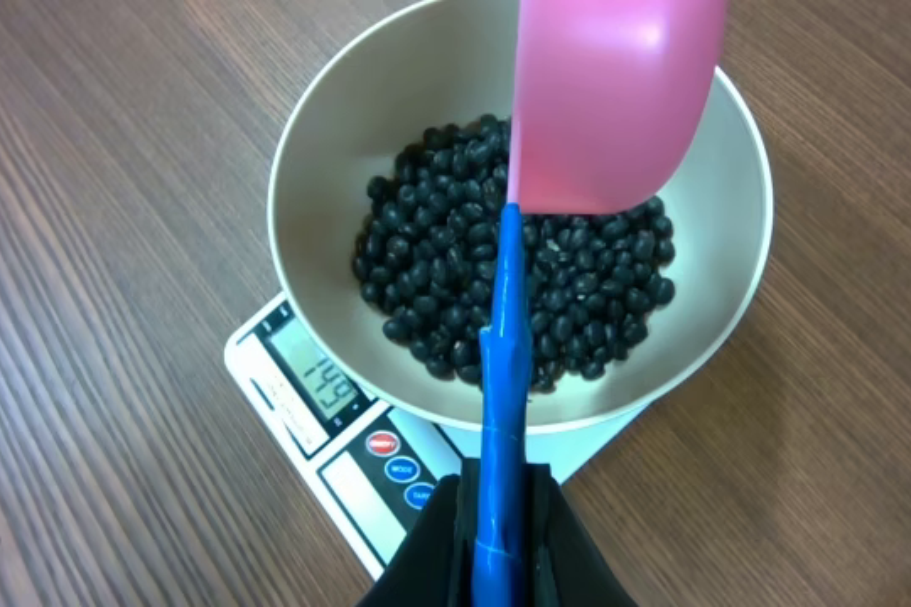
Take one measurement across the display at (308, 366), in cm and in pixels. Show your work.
Physical span ≈ 4.9 cm
Edge pixels: (279, 330), (342, 409)
Span in pixels = √((342 - 279)² + (409 - 330)²) = 101 px
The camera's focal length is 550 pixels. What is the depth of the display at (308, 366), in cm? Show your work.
Distance = focal length · physical span / span in pixels = 550 · 4.9 / 101 = 26.7 cm
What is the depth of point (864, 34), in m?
0.316
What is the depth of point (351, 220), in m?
0.227
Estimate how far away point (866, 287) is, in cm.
27.1
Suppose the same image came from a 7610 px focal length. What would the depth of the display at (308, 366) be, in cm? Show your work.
Distance = focal length · physical span / span in pixels = 7610 · 4.9 / 101 = 369.2 cm
